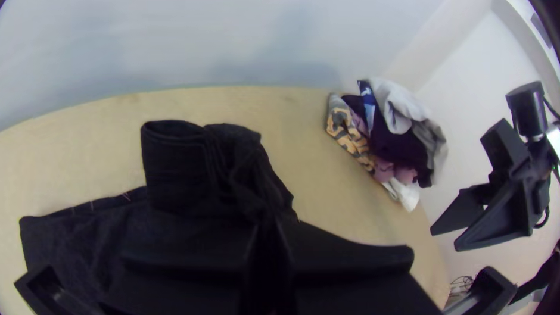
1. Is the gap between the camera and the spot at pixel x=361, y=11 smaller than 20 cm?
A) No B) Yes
A
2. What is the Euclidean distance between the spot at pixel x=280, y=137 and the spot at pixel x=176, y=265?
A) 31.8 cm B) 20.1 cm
A
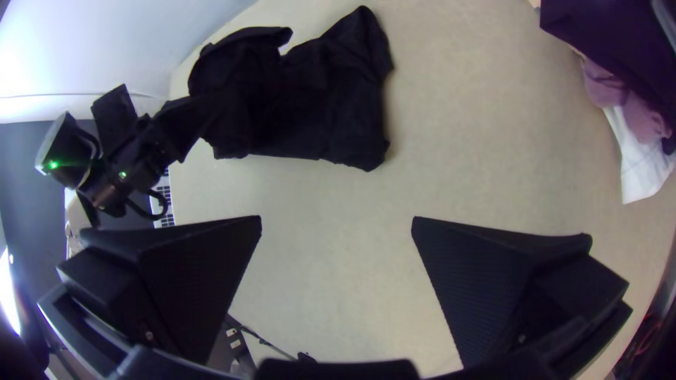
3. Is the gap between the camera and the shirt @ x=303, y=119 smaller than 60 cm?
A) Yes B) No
A
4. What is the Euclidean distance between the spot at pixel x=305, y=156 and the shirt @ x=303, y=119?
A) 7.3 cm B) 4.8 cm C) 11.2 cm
B
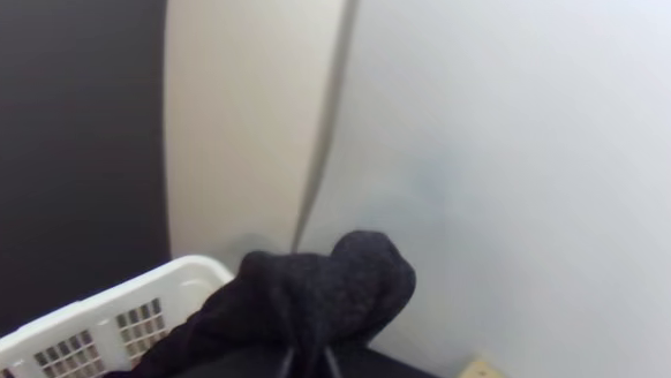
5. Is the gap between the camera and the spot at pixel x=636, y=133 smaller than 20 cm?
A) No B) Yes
A
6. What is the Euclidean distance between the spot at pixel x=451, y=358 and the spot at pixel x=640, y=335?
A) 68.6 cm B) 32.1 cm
B
